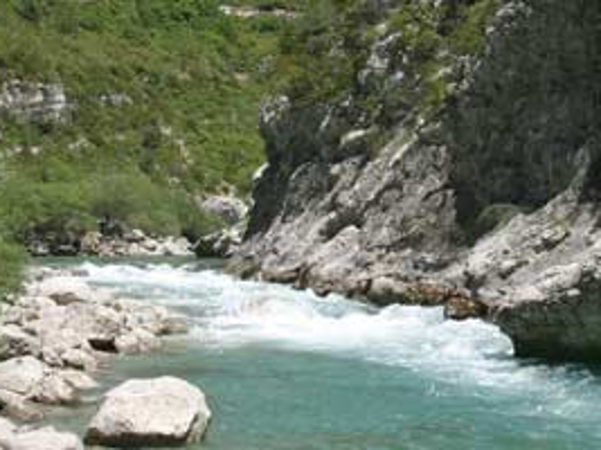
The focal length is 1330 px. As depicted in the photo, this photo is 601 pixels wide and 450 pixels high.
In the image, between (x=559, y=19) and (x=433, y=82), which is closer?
(x=559, y=19)

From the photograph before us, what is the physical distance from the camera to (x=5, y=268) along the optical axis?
91.3 feet

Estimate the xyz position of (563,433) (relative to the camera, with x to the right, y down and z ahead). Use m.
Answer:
(3.48, 2.75, 17.48)

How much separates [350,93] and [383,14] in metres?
6.13

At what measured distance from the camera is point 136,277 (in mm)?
57420

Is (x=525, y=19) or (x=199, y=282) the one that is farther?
(x=199, y=282)

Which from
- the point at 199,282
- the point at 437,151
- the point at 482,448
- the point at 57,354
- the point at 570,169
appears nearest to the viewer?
the point at 482,448

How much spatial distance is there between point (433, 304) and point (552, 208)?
4244 millimetres

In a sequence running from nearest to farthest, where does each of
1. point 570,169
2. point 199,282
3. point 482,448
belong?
point 482,448 → point 570,169 → point 199,282

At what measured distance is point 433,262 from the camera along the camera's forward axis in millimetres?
40799

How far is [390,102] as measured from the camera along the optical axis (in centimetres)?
5215

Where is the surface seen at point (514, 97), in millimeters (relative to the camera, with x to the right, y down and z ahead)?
(6400, -3804, 39635)

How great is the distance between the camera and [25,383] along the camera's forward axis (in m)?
20.4

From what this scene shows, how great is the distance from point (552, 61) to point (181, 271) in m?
29.4

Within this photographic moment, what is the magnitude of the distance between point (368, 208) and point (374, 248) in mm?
3174

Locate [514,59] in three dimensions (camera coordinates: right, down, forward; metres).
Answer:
(6.29, -4.87, 38.98)

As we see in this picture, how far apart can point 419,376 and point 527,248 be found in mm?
10835

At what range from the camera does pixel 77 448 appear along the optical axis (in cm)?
1487

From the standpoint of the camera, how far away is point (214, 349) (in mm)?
28888

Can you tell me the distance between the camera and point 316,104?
62.2 metres

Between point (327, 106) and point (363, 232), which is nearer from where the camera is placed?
point (363, 232)

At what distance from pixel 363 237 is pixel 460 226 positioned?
5961 millimetres

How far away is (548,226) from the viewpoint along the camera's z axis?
111 ft
